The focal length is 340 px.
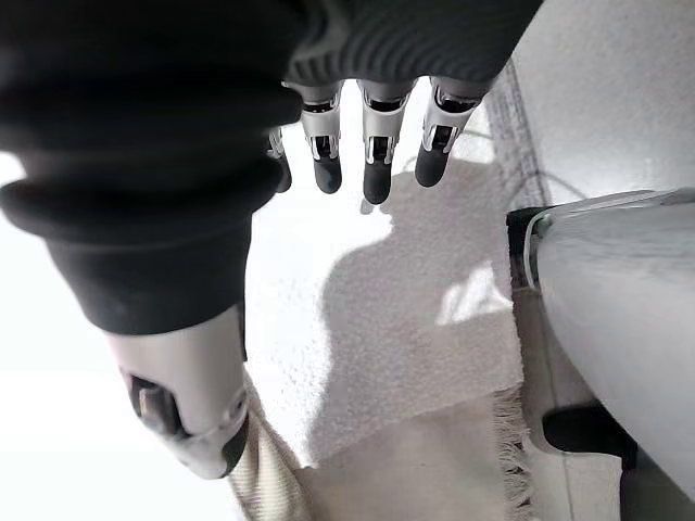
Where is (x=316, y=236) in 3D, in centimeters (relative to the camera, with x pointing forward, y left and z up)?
(34.4, 1.5, 4.1)

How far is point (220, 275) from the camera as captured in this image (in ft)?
0.249

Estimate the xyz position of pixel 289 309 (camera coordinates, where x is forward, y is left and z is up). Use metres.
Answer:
(0.338, 0.041, -0.033)

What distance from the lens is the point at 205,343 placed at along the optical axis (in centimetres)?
7.8

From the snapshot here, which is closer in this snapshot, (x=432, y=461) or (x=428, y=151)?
(x=428, y=151)

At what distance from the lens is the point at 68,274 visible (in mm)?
66

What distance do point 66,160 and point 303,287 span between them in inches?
11.36

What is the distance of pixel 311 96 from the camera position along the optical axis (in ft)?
0.452

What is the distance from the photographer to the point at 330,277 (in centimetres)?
34.9

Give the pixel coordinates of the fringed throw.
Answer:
[414,455]

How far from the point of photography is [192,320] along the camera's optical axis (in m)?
0.075

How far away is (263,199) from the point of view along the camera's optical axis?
0.083 m

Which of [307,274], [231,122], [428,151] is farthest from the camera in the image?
[307,274]

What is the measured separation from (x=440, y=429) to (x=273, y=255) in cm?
28.7

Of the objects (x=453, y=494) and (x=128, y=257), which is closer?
(x=128, y=257)

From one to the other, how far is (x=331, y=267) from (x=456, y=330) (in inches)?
6.82

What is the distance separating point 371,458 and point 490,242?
0.284 metres

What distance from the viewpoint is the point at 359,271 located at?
0.359 meters
